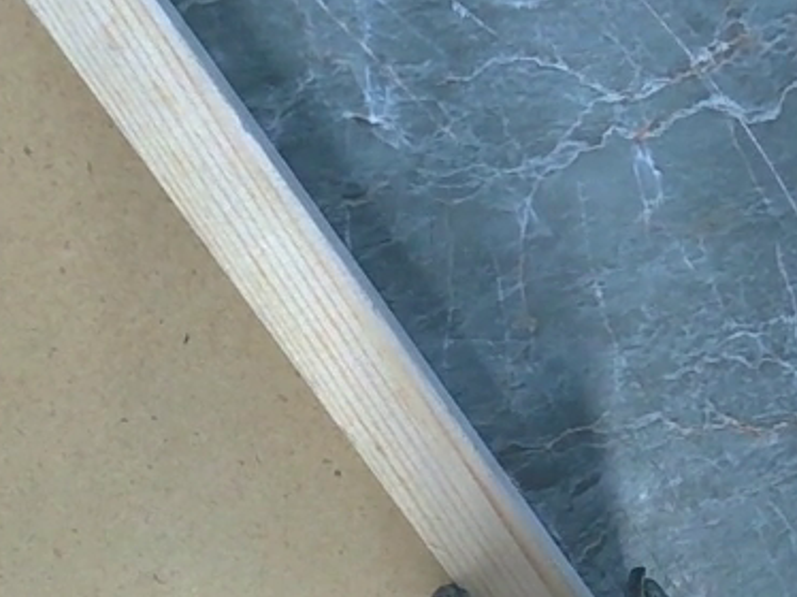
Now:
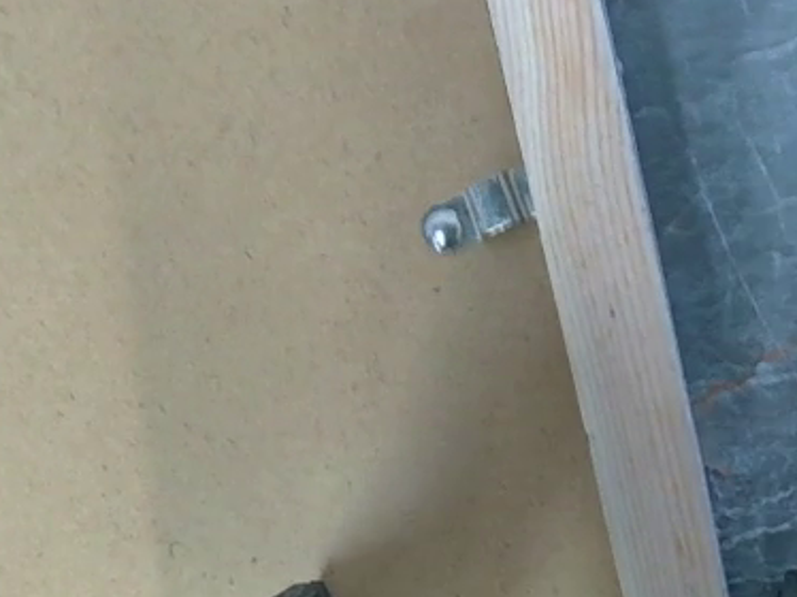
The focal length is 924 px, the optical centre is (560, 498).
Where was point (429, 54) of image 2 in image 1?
out of view
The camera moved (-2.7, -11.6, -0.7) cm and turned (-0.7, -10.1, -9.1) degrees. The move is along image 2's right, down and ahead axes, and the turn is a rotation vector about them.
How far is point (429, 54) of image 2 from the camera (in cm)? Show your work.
Same point in image 1: out of view, so can't triangulate
Depth by eye ≈ 14.7 cm
